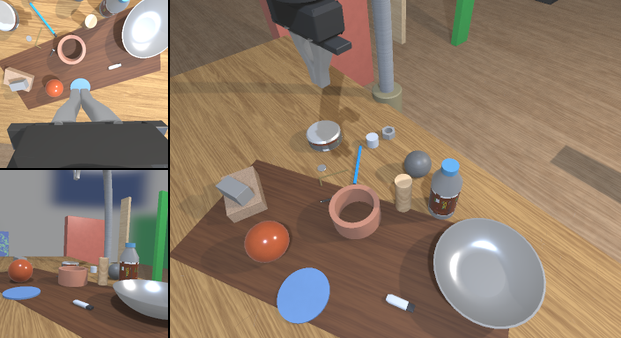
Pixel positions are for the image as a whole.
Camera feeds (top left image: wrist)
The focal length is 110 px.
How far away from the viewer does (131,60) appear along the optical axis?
0.452 metres

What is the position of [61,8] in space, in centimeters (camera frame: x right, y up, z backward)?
(-7.8, 25.3, -35.1)

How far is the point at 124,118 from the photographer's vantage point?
57.7cm

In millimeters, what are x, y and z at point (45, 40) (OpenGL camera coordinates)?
(-144, 164, -385)

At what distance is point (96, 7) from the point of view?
36.3cm

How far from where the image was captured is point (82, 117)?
0.555m

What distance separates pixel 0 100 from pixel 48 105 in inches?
9.06

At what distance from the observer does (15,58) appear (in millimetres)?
400

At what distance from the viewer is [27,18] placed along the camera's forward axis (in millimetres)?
351

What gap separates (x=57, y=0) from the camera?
341 millimetres

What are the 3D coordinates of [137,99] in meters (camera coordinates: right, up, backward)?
(0.244, -0.071, -0.533)

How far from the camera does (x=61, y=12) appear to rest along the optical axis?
0.356m

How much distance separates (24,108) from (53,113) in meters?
0.148

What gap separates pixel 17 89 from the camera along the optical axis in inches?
15.26
